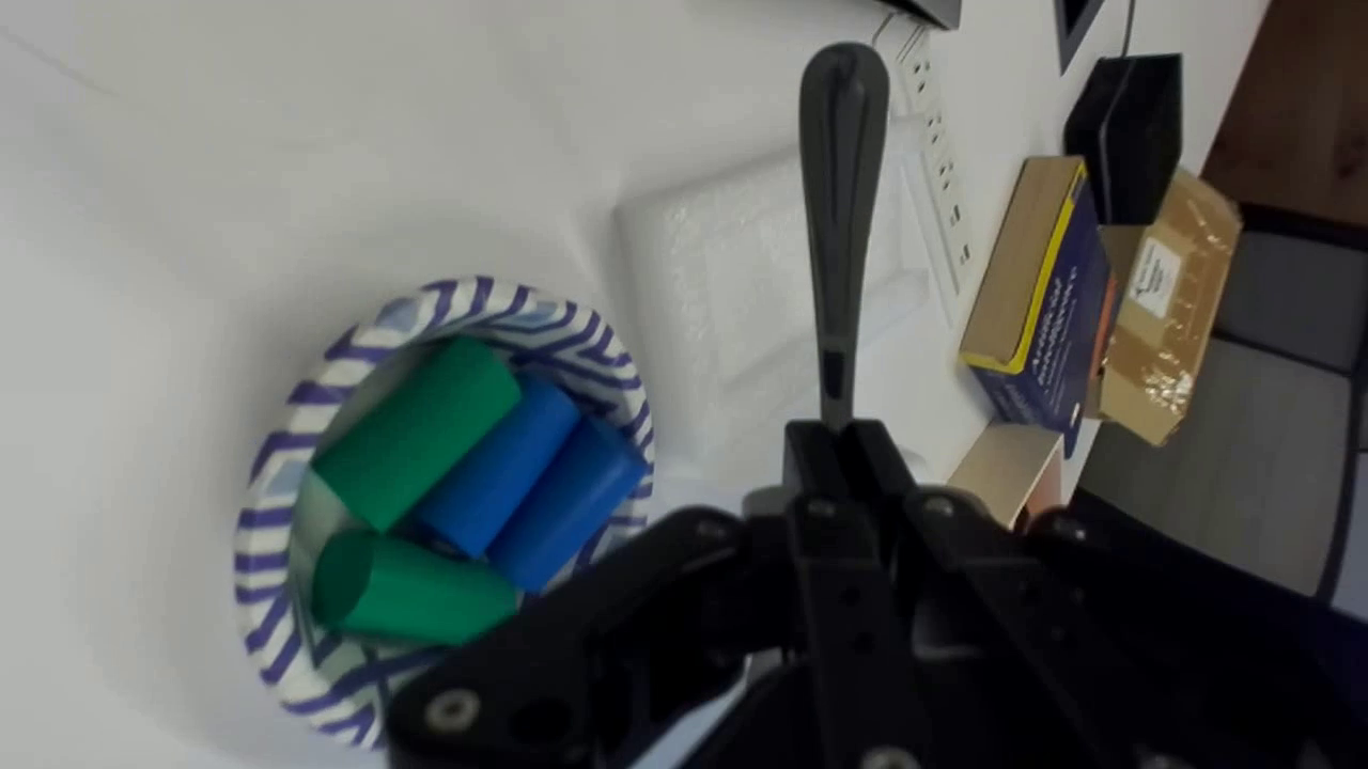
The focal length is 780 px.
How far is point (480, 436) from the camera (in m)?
0.258
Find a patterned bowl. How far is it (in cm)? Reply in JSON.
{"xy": [335, 676], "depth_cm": 22.8}
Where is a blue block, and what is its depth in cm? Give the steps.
Position in the image: (472, 500)
Opposite edges: (442, 539), (558, 388)
Size in pixels = sqrt((558 - 442)^2 + (539 - 388)^2) = 190 px
Actual size ≈ 6.3 cm
Distance from the camera = focal length * actual size / size in pixels = 780 * 6.3 / 190 = 25.9 cm
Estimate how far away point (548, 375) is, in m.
0.295
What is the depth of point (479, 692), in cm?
8.7
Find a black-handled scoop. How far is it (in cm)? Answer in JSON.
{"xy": [842, 99], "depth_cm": 16.3}
